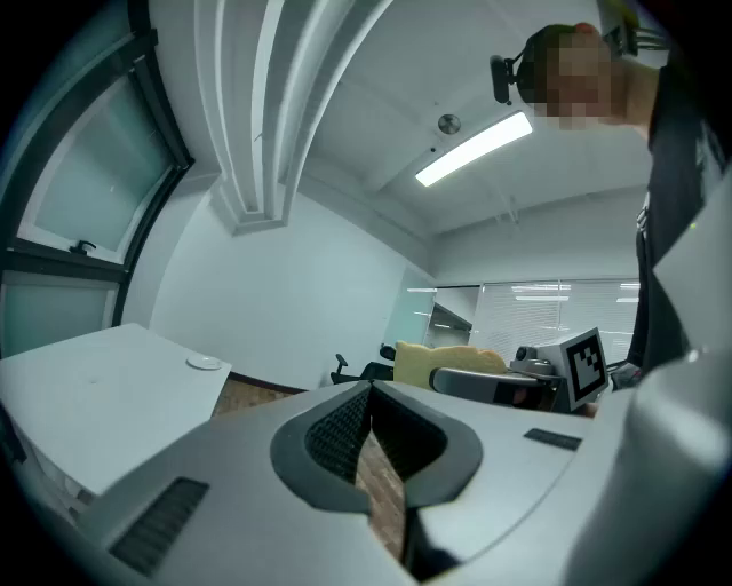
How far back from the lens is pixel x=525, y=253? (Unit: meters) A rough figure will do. 2.0 metres
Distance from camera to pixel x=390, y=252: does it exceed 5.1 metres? no
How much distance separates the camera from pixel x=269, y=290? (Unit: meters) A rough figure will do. 1.9 metres
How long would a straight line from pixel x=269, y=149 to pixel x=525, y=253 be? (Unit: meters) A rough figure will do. 3.1 metres
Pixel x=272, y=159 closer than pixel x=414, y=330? yes
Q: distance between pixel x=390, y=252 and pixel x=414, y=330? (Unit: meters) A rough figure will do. 1.4 metres
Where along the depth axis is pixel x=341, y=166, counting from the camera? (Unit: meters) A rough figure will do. 2.4 metres
